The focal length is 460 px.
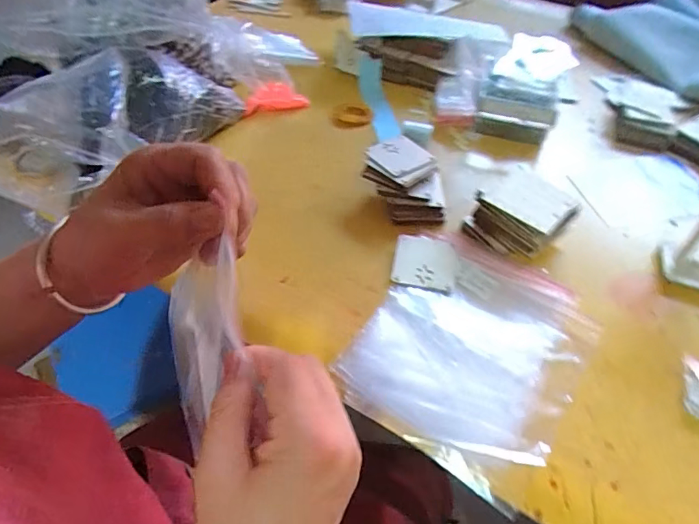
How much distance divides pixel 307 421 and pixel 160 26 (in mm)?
586

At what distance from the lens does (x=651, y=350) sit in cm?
48.5

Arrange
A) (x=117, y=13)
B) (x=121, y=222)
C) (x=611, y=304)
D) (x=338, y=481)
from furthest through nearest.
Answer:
(x=117, y=13) > (x=611, y=304) > (x=121, y=222) > (x=338, y=481)

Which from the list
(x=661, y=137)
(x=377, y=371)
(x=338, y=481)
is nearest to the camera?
(x=338, y=481)

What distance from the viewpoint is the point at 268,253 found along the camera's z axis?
0.57 meters

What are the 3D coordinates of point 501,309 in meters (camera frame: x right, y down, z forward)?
(0.172, 0.054, 0.517)

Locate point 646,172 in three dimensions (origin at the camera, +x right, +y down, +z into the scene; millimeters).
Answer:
(482, -146, 743)

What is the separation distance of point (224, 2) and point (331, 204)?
1.993ft

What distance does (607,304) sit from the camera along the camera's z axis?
514 millimetres

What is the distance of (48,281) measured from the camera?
29.4 cm

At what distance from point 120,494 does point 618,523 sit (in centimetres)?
38.4

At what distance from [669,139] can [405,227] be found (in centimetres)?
48.6

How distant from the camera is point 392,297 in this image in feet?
1.69

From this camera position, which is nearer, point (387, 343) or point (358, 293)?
point (387, 343)

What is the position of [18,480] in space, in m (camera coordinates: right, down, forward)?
(-0.172, 0.113, 0.238)

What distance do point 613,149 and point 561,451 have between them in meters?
0.54

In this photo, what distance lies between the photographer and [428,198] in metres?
0.59

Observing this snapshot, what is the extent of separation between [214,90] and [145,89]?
0.09 metres

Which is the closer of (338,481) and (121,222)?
(338,481)

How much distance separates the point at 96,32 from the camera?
0.63 m

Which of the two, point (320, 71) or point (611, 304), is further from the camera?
point (320, 71)

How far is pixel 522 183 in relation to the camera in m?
0.58

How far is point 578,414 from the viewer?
17.11 inches
